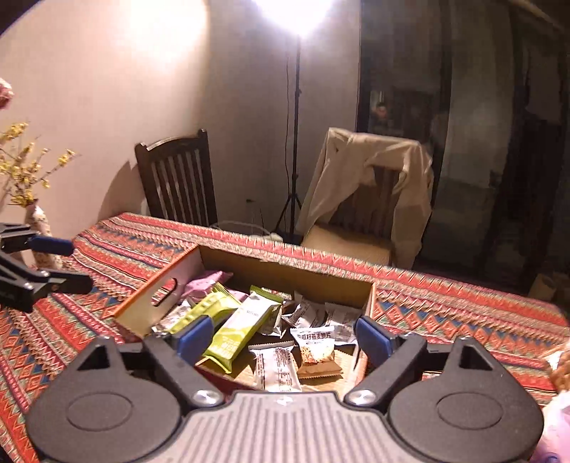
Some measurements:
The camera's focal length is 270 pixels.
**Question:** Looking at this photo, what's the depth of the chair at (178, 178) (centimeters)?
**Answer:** 100.3 centimeters

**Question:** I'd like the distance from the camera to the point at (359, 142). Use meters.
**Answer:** 1.030 meters

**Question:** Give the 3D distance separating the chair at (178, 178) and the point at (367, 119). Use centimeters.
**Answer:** 129.0 centimeters

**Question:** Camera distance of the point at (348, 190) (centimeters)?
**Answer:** 111.9 centimeters

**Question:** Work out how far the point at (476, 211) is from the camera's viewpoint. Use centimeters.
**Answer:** 155.8 centimeters

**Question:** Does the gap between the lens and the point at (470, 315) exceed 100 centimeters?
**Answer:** no

